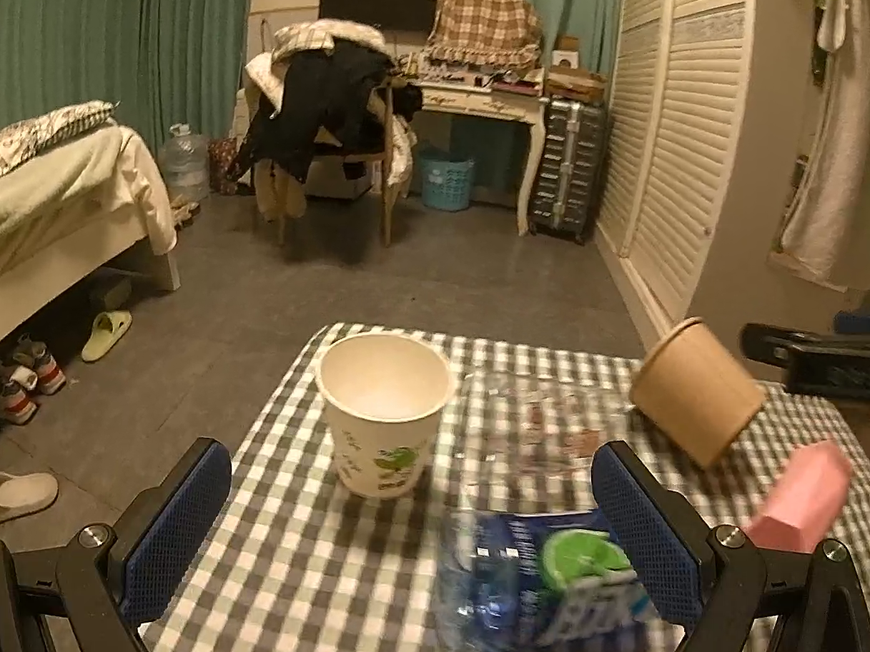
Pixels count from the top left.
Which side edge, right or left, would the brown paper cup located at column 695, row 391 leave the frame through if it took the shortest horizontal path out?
Right.

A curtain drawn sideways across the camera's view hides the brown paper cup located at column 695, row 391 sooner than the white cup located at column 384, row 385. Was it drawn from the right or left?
Right.

